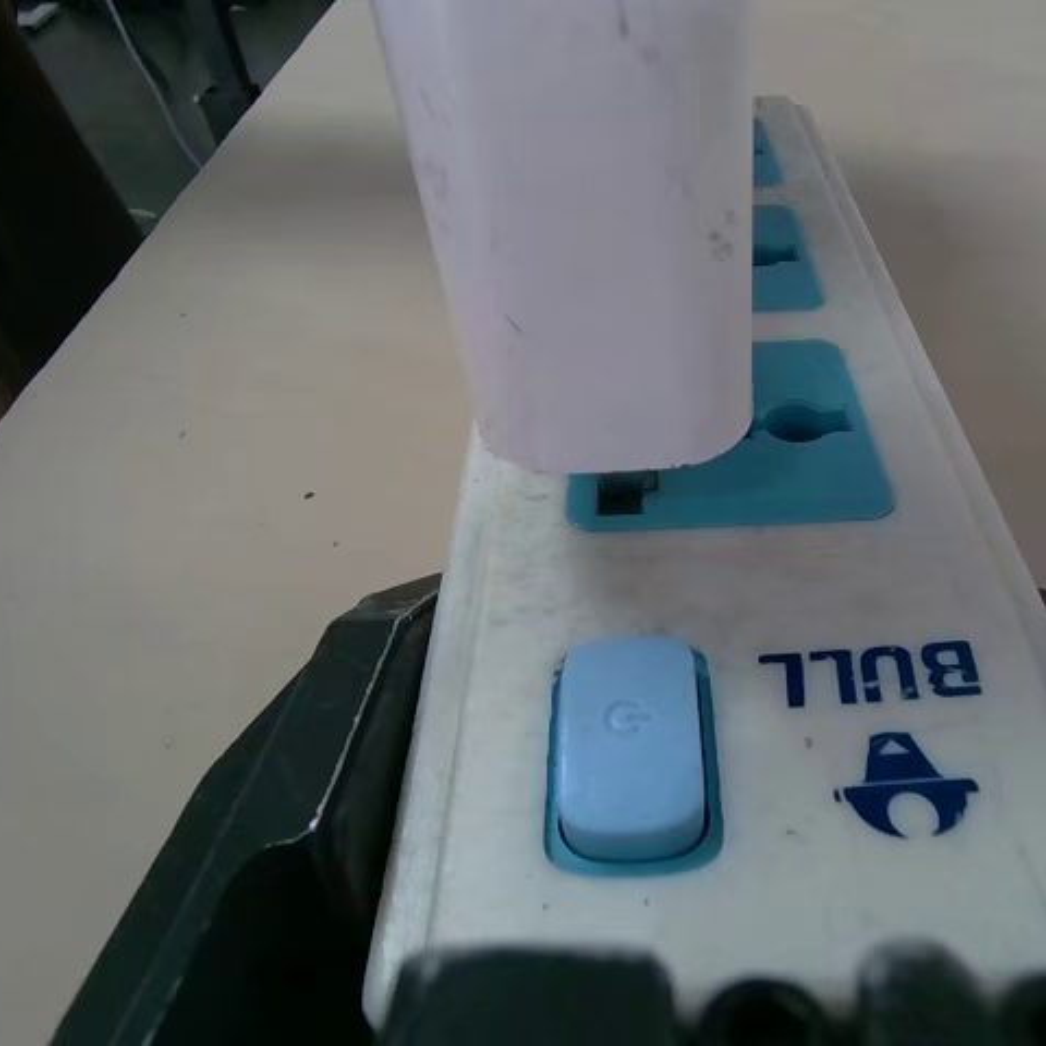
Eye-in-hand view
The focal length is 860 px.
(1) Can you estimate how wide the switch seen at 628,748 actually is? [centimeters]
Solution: 1.1 cm
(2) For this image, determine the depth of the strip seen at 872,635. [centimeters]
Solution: 7.2 cm
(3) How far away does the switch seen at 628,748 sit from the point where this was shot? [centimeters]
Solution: 6.5 cm
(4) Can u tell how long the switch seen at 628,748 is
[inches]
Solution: 0.7 in
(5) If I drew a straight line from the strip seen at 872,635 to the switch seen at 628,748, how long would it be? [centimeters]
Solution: 2.3 cm
